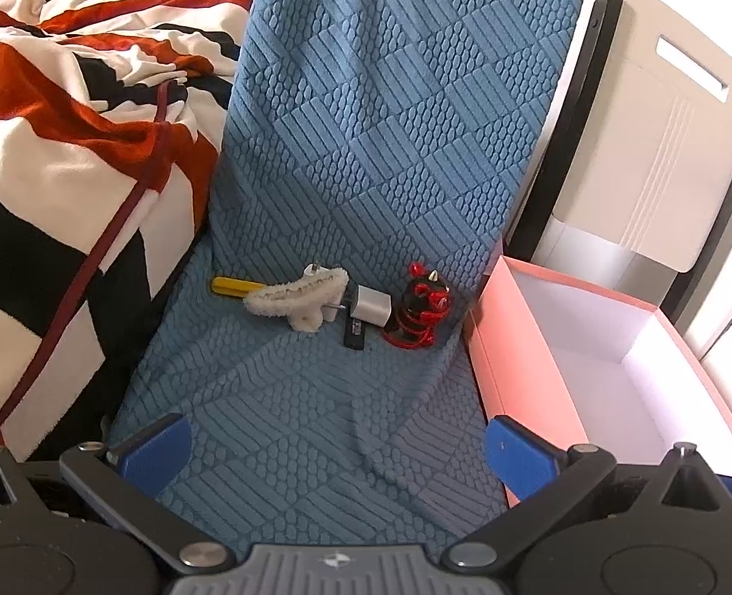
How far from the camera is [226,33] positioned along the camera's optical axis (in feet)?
2.58

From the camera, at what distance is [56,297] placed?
253 mm

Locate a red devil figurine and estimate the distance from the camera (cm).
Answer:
(420, 311), 54.3 cm

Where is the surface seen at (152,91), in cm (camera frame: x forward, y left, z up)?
(49.6, 26.9, 26.7)

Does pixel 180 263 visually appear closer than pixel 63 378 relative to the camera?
No

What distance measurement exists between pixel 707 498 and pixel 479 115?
0.49 m

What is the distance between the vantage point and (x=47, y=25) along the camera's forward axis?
0.78 meters

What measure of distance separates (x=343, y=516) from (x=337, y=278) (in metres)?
0.26

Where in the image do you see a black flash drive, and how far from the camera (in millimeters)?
(354, 336), 533 millimeters

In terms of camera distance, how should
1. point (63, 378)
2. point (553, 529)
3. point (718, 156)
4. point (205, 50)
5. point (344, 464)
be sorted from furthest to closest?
point (205, 50) → point (718, 156) → point (344, 464) → point (63, 378) → point (553, 529)

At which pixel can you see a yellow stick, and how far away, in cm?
[228, 287], 52.6 cm

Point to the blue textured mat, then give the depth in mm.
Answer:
(341, 418), 435 mm

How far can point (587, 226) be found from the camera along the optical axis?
0.56m

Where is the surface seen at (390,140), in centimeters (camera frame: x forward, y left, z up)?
(50.3, -3.0, 18.0)

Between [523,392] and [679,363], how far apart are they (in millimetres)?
318

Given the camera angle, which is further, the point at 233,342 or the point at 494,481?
the point at 233,342

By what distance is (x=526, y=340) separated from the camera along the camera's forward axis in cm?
45.6

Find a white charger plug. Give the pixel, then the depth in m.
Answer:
[371, 306], 0.548 m

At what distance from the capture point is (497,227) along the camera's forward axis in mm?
550

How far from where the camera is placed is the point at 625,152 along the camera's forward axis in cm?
51.1

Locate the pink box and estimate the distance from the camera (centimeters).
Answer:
[529, 357], 43.9 centimeters

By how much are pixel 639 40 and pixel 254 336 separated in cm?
60.4

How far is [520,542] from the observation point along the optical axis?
0.06m
